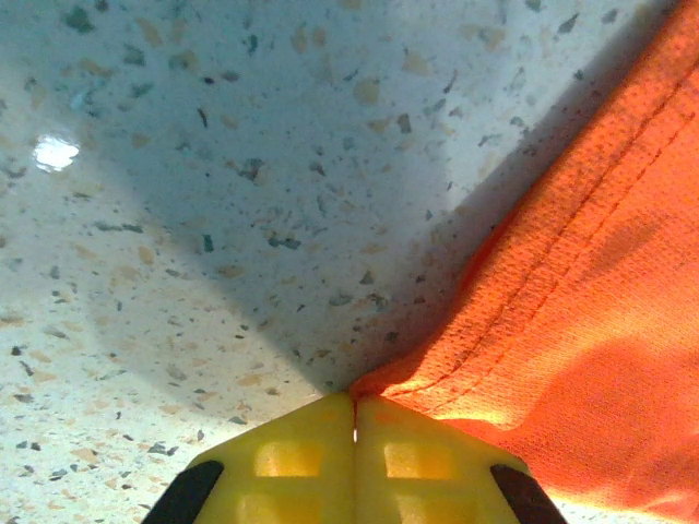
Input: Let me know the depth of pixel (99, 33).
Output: It's roughly 1.9 in from the lens.
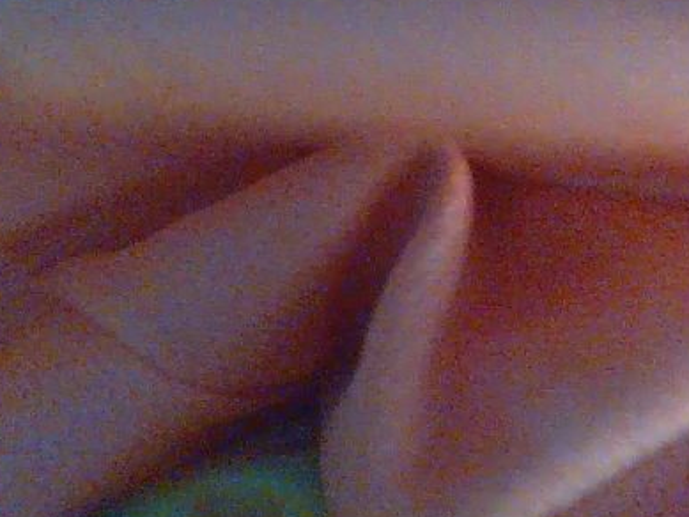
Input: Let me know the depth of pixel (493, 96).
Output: It's roughly 3.9 in from the lens.
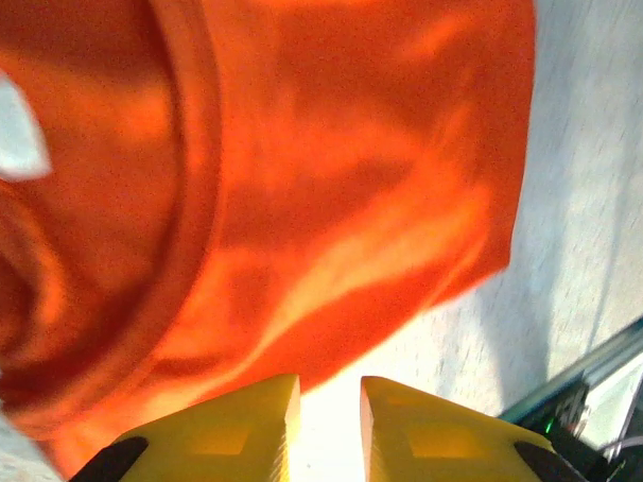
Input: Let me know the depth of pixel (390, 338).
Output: It's roughly 10.2 in from the lens.
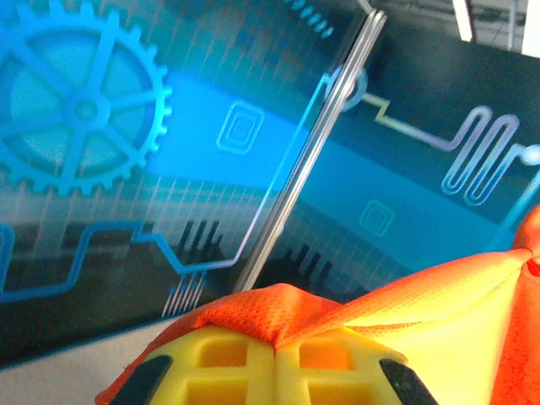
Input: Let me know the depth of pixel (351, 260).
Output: It's roughly 34.8 in from the lens.
